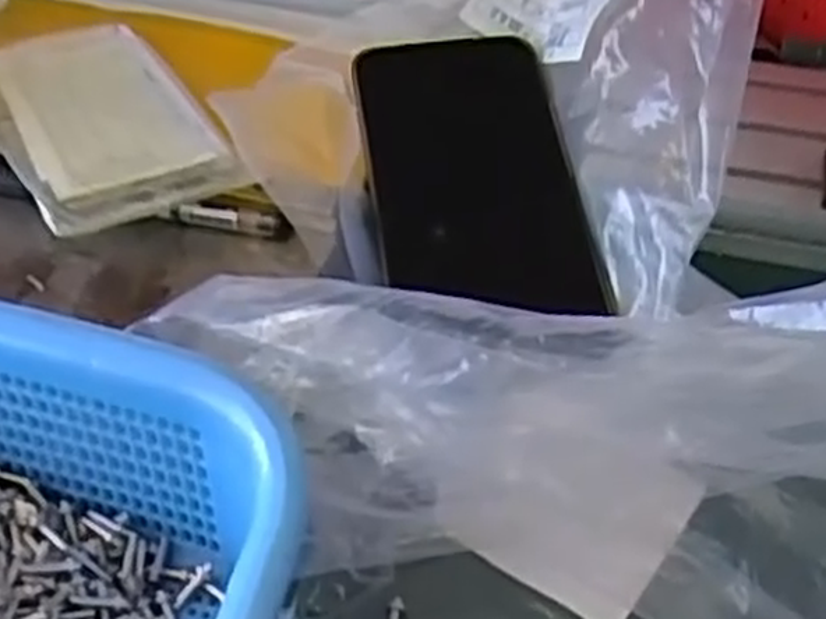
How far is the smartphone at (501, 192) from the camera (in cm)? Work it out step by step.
Edge pixels: (483, 36), (483, 301)
Actual span parallel to the image plane ≈ 10.0 cm
Span in the image = 301 - 36 = 265 px
Focal length ≈ 1060 px
Distance from the camera = focal length × actual span / span in the image = 1060 × 10.0 / 265 = 40.0 cm
